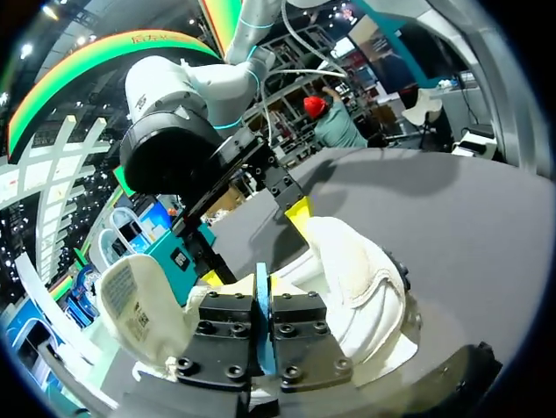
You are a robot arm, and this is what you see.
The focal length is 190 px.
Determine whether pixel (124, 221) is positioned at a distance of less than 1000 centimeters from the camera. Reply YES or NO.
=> YES
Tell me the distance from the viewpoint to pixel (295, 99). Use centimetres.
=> The distance from the camera to pixel (295, 99) is 212.3 centimeters.
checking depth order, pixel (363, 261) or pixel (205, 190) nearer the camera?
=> Between pixel (363, 261) and pixel (205, 190), the one that comes first in depth is pixel (363, 261).
